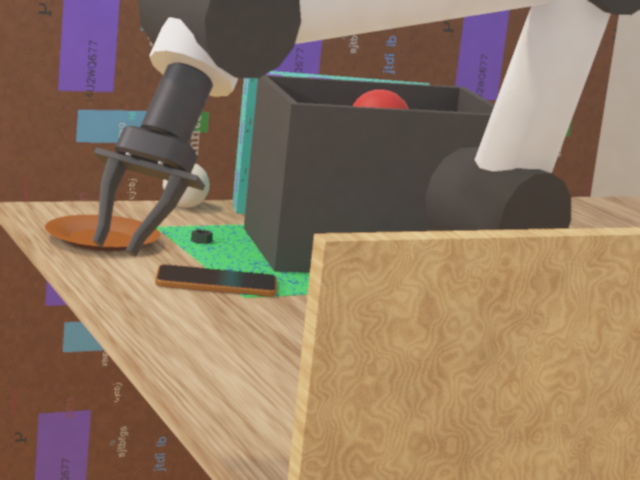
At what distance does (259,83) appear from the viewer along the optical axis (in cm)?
209.5

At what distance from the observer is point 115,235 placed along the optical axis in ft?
6.738

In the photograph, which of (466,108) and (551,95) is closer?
(551,95)

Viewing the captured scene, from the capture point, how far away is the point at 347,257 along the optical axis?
118.1 cm

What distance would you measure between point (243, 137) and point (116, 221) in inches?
9.40

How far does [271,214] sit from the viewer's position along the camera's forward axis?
6.575ft

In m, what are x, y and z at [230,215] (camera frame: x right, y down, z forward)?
(-0.130, -0.035, 2.230)

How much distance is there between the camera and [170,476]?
8.880 ft

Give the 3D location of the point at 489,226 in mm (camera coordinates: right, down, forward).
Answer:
(179, -14, 1625)

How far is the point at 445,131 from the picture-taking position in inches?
78.00

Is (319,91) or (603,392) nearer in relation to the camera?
(603,392)

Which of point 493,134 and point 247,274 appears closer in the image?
point 493,134

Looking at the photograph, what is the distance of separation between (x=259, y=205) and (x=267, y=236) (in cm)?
6.7

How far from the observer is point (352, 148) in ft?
6.420

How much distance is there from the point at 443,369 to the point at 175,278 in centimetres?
69.3

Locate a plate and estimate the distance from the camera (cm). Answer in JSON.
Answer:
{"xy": [85, 228], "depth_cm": 206.7}

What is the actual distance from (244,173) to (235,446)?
842 millimetres

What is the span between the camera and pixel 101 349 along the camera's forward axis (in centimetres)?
258.0
